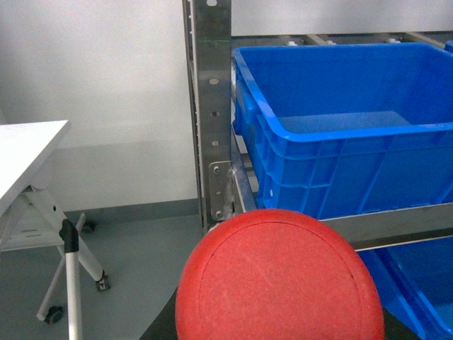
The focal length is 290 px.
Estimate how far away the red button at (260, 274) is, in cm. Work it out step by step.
Real span ≈ 4.6 cm
Endpoints: (182, 274), (369, 274)
Apparent span = 369 − 182 = 187 px
Depth = focal length × real span / apparent span = 290 × 4.6 / 187 = 7.1 cm
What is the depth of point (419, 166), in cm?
38.1
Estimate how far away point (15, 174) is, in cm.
61.2
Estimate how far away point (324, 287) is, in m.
0.065
